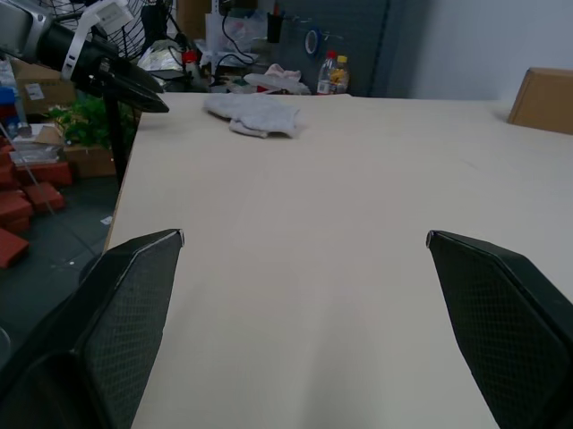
Depth-wise, the socks near (255, 112) exceeds the point at (454, 294) by 40.1 cm.
Comparing the point at (121, 288) and the point at (289, 382), the more distant object is the point at (289, 382).
The segment joining the socks near (255, 112) and the point at (137, 245) has a length of 43.6 cm.
